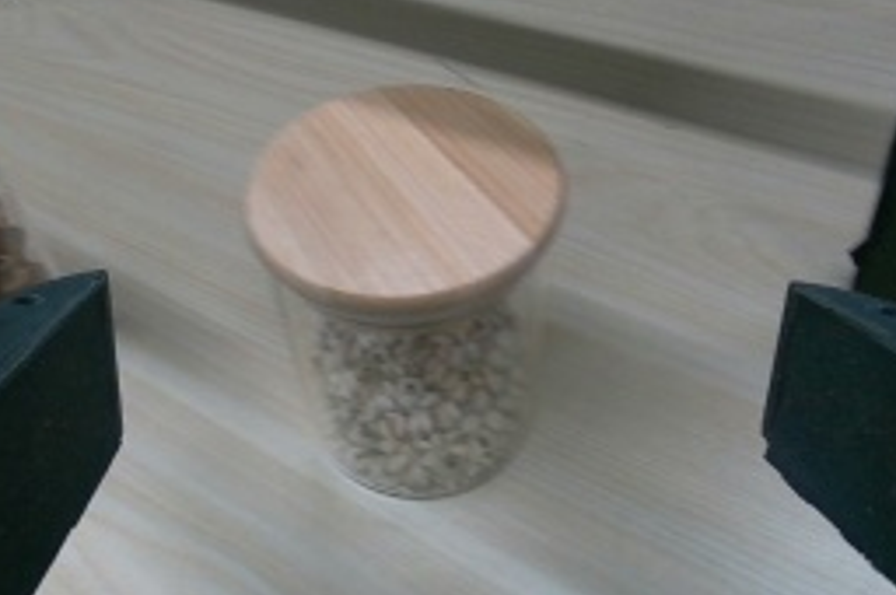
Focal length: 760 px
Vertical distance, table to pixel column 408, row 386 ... 2 inches
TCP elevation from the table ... 4 inches
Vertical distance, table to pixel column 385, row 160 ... 3 inches
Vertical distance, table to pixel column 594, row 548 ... 0 inches
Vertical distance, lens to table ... 8 inches
